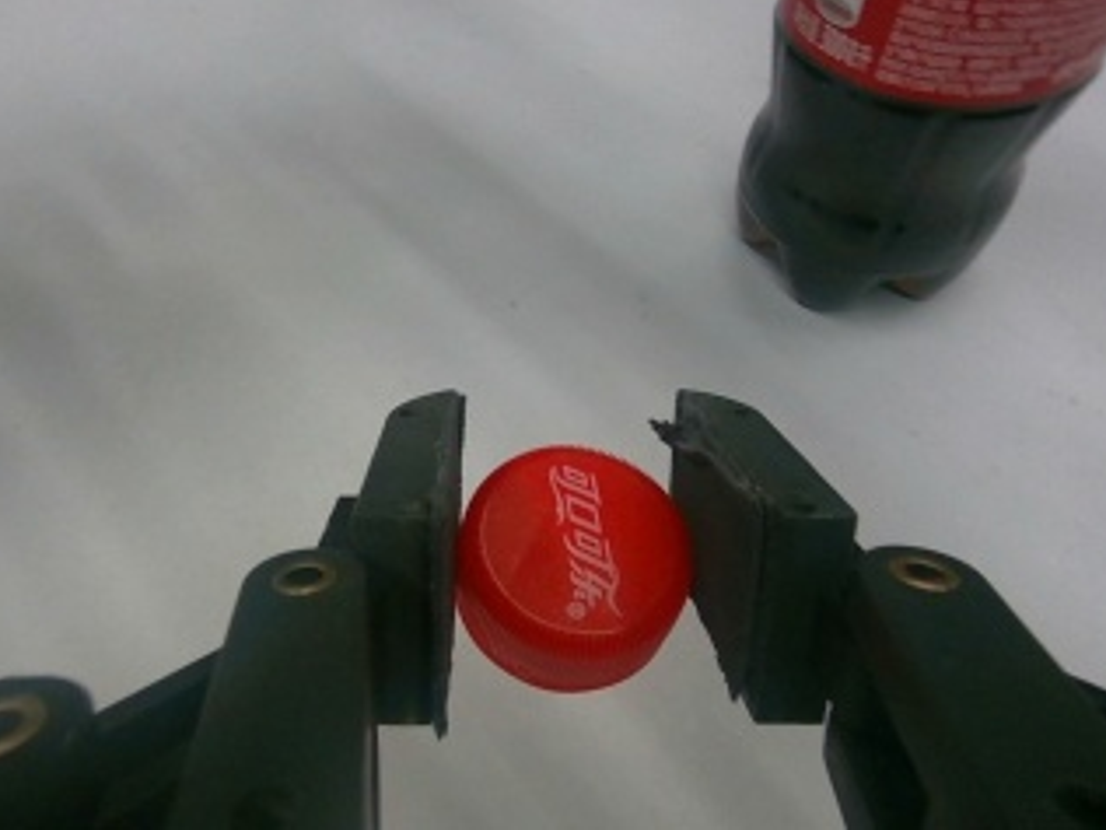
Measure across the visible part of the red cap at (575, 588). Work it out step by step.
True size ≈ 2.8 cm
Opposite edges: (575, 446), (575, 691)
Apparent size = 691 - 446 = 245 px
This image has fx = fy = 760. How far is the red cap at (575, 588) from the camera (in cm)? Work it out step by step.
Depth = focal length × true size / apparent size = 760 × 2.8 / 245 = 8.7 cm
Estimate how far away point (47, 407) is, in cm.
20.7
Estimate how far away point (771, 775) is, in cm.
14.3
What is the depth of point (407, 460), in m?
0.084
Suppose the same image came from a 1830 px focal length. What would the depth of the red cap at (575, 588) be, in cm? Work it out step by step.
Depth = focal length × true size / apparent size = 1830 × 2.8 / 245 = 20.9 cm
